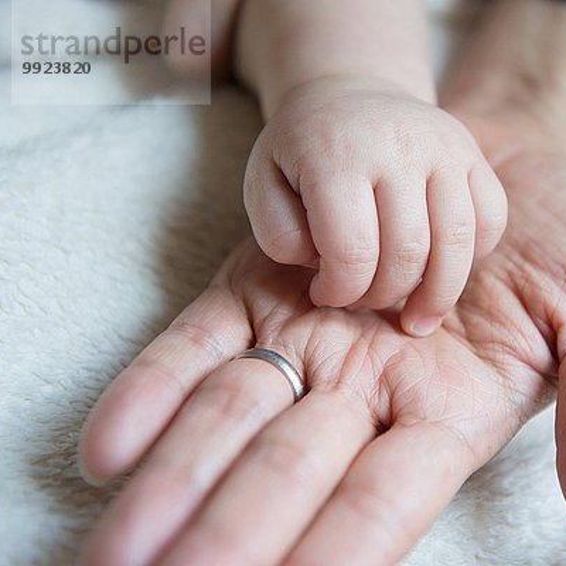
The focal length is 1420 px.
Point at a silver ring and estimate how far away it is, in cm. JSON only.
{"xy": [280, 367], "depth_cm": 37.9}
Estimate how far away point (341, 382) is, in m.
0.381
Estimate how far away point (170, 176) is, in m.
0.454
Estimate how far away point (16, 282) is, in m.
0.408
